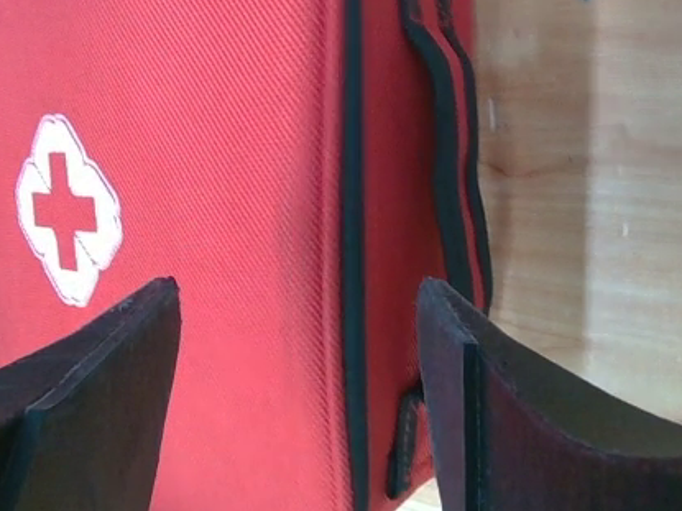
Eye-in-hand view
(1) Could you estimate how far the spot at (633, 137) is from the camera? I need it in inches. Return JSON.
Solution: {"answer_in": 9.4}
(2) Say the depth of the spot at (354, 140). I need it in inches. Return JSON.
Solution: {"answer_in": 7.3}
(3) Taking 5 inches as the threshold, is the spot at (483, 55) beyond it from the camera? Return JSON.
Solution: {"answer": true}
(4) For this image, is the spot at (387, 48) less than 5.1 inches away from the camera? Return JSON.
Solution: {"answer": false}
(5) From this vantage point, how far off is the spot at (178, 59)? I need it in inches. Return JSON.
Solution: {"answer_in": 7.9}
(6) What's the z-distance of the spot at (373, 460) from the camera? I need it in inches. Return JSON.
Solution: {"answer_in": 8.4}
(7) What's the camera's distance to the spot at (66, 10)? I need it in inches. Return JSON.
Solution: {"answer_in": 8.9}
